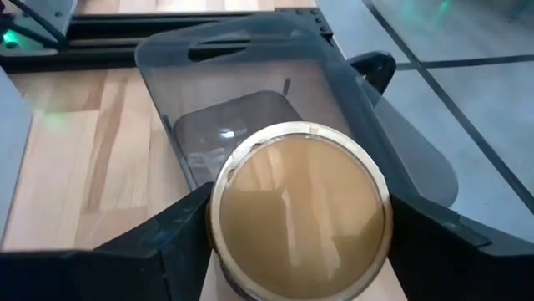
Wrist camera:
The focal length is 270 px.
- What is the distance between the camera and the lid located at <301, 207>? [mm]
- About 83 millimetres from the camera.
